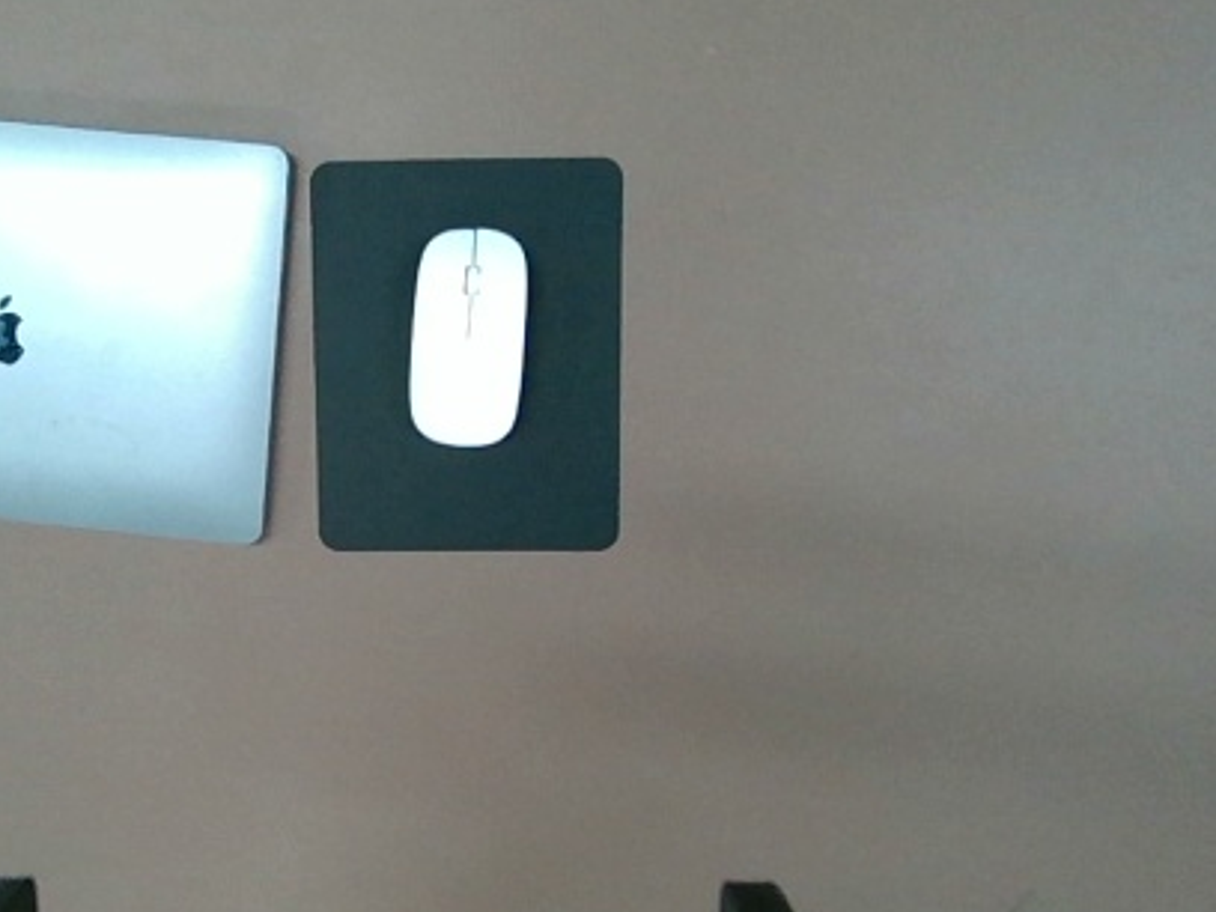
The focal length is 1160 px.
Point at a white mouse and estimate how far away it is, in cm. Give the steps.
Pixel: (472, 284)
Edges: (459, 446), (477, 229)
Size in pixels = sqrt((477 - 459)^2 + (446 - 229)^2) = 218 px
Physical size: about 11.4 cm
Distance from the camera = focal length * physical size / size in pixels = 1160 * 11.4 / 218 = 60.7 cm
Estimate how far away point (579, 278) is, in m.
0.614
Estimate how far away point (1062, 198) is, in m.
0.600
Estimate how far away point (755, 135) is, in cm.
60.0
